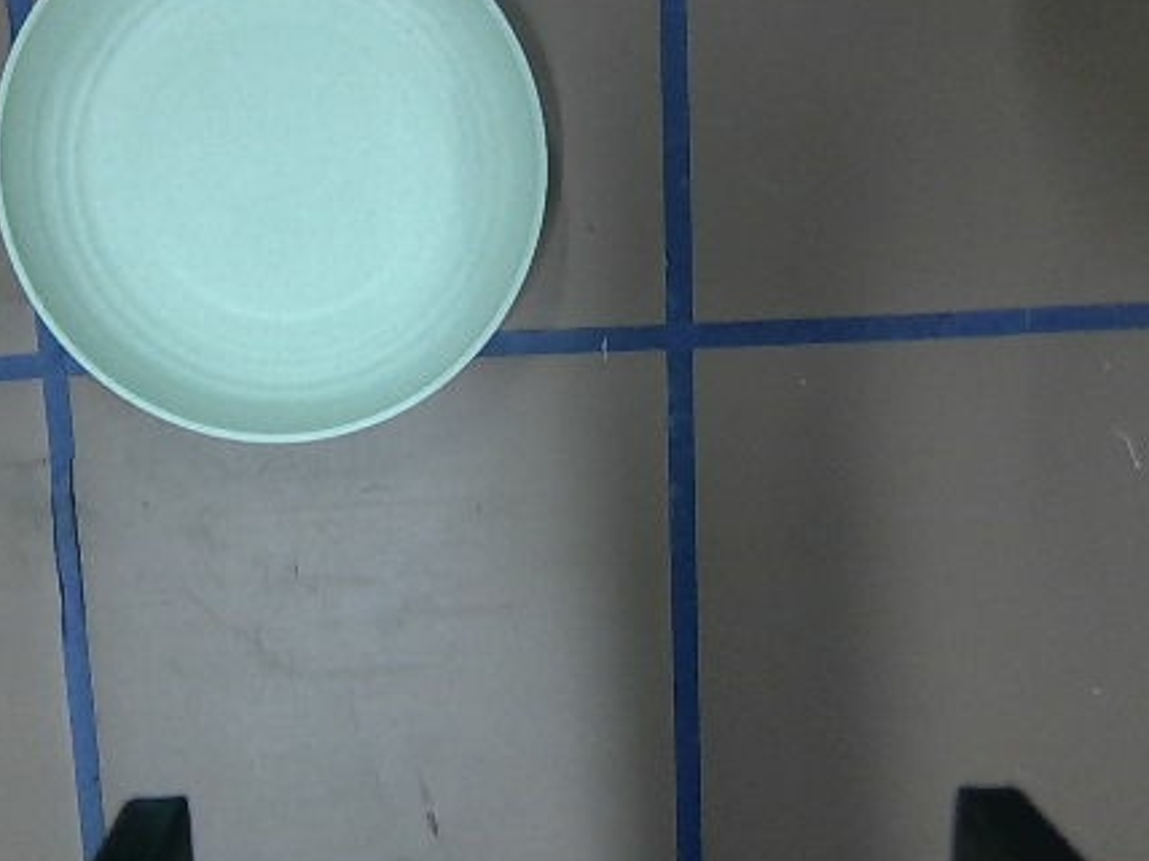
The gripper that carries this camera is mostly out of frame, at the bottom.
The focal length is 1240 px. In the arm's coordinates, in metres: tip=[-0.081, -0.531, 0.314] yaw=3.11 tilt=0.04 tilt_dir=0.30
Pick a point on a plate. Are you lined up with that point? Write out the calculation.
Plate: at (267, 138)
Going straight down, the gripper lands at: (530, 428)
Gap right in the picture ~ -0.099 m
Gap up in the picture ~ 0.111 m
Picture right, in the arm's axes = (cos(yaw), sin(yaw)) = (cos(3.11), sin(3.11)) = (-1.000, 0.032)
Picture up, in the arm's axes = (-sin(yaw), cos(yaw)) = (-0.032, -1.000)
Move = gap right * picture right + gap up * picture up = -0.099 * (-1.000, 0.032) + 0.111 * (-0.032, -1.000) = (0.095, -0.114) m
Target = tip + move = (-0.081, -0.531) + (0.095, -0.114) = (0.014, -0.645) m
Length of the move = sqrt(0.095**2 + (-0.114)**2) = 0.148 m
Lined up (within 0.02 m)? 0.148 >= 0.02, so no
